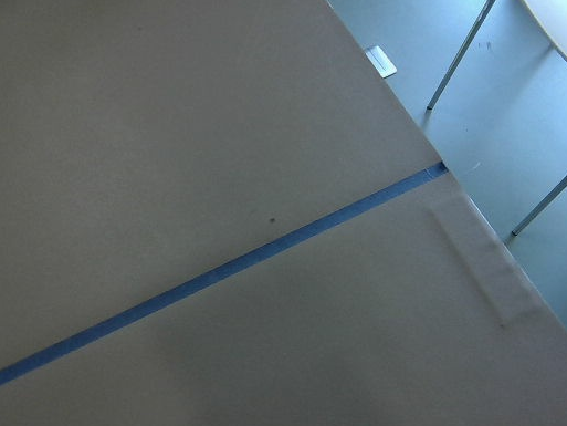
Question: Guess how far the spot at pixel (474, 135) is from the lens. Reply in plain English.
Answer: The distance between the camera and the spot at pixel (474, 135) comes out to 136.0 cm.

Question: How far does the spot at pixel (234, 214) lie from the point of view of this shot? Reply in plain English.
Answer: In this image, the depth of the spot at pixel (234, 214) is roughly 38.6 cm.

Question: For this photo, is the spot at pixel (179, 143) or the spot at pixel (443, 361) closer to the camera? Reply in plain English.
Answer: Comparing the spot at pixel (179, 143) with the spot at pixel (443, 361), the nearer to the camera is the spot at pixel (443, 361).

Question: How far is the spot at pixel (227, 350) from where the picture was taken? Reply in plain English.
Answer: In this image, the depth of the spot at pixel (227, 350) is roughly 34.4 cm.

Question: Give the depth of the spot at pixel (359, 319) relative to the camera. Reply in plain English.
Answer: From where the picture was taken, the spot at pixel (359, 319) is about 35.1 cm away.

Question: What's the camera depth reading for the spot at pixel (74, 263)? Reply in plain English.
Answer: The range from the camera to the spot at pixel (74, 263) is 37.2 cm.

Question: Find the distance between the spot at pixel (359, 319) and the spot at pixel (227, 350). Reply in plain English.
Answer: The spot at pixel (227, 350) lies at a distance from the spot at pixel (359, 319) of about 9.3 cm.

